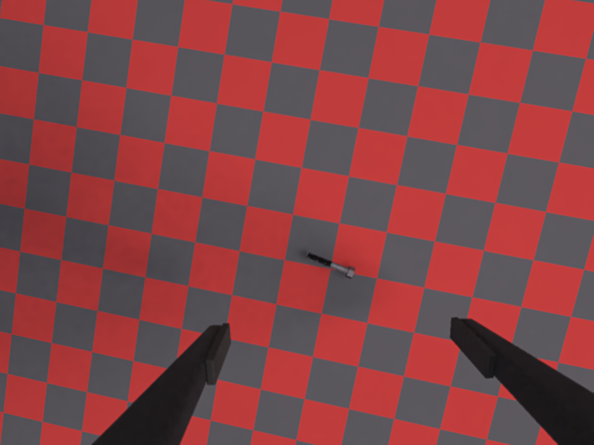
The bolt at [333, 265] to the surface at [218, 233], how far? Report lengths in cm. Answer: 5.3cm
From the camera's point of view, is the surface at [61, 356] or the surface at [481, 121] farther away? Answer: the surface at [61, 356]
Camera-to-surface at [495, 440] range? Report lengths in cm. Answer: 13.7cm
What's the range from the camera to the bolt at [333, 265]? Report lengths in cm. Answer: 13.2cm
